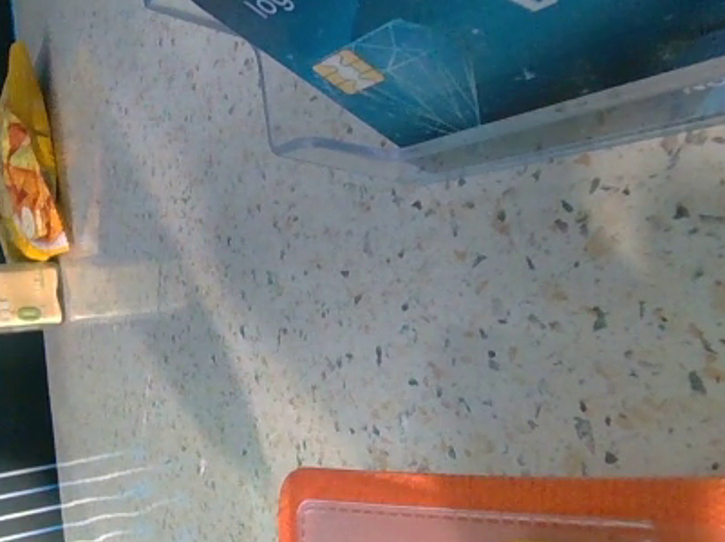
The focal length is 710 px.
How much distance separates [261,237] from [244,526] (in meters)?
0.098

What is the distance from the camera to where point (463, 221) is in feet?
0.441

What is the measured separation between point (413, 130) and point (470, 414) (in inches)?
2.12

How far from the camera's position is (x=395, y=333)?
0.505ft

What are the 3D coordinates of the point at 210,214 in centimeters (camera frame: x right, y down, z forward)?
(-5.1, -1.9, 23.5)

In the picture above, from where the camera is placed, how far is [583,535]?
0.297ft

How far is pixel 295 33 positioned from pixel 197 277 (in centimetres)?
15.2

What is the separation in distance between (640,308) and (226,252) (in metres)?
0.147

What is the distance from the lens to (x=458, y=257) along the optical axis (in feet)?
0.447

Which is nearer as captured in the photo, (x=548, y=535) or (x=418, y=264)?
(x=548, y=535)

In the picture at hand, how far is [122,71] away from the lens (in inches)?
12.24

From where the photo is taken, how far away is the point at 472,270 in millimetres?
133

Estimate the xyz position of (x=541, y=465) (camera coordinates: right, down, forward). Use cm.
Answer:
(3.0, 3.3, 12.2)

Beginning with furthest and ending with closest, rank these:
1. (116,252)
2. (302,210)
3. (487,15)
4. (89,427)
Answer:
(89,427), (116,252), (302,210), (487,15)

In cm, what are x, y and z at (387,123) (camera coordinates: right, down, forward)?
(0.4, -2.6, 12.6)

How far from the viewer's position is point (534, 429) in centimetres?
12.2

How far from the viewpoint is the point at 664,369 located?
0.102m

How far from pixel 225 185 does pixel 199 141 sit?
0.025 m

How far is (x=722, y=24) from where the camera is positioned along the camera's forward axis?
8.0 cm

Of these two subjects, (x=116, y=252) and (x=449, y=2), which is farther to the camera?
(x=116, y=252)

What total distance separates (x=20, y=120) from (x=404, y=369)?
1.191ft

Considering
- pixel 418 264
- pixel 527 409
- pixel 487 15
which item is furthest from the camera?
pixel 418 264

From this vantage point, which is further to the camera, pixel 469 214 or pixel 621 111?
pixel 469 214
